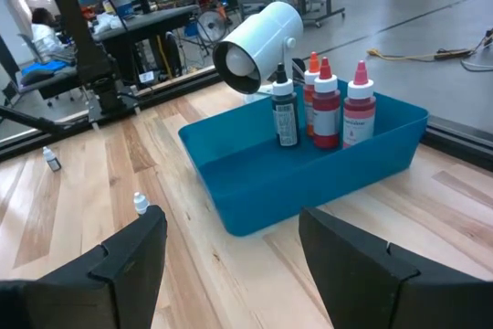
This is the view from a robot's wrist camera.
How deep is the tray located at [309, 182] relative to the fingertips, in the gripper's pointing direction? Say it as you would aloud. one hundred eighty-two millimetres
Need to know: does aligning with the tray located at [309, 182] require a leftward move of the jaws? nope
